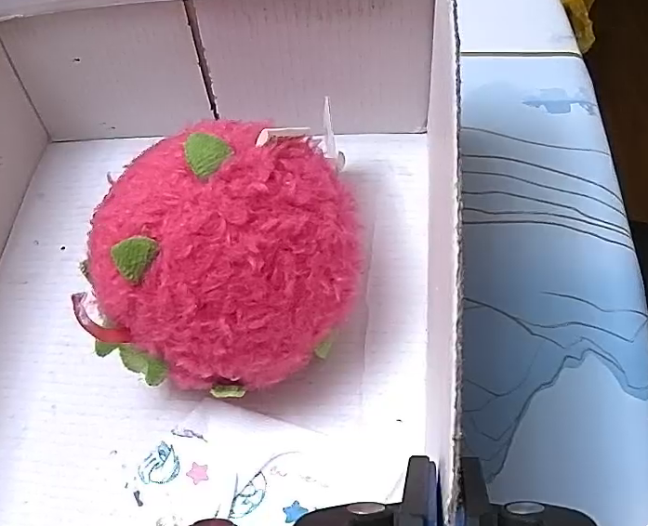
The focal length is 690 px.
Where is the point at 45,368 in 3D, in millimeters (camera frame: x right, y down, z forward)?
(-115, 41, 265)

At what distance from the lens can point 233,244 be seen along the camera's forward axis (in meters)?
0.204

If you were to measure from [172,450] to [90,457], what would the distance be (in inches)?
1.32

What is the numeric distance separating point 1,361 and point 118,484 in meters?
0.080

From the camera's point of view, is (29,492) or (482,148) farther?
(482,148)

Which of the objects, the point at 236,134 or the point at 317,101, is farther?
the point at 317,101

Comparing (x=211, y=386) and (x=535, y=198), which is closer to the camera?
(x=211, y=386)

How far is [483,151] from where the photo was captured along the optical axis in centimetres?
30.4

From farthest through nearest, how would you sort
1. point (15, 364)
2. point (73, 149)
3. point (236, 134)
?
point (73, 149) → point (15, 364) → point (236, 134)

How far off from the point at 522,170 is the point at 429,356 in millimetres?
116

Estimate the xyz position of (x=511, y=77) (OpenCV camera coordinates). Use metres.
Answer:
(0.092, -0.094, 0.331)

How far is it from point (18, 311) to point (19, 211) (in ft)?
0.184

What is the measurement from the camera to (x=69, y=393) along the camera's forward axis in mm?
258

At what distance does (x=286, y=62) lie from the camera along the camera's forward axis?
11.11 inches

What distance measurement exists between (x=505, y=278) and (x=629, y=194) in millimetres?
1057

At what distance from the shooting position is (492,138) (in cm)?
30.8

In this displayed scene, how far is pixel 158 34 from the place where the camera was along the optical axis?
0.275m

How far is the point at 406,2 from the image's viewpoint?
25.3 centimetres

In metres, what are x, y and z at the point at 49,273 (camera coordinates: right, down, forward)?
(-0.122, 0.003, 0.290)

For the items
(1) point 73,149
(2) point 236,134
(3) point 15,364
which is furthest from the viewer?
(1) point 73,149

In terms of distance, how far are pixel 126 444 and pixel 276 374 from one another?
0.228ft

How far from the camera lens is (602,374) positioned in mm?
238

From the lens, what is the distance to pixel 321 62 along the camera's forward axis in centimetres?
28.1
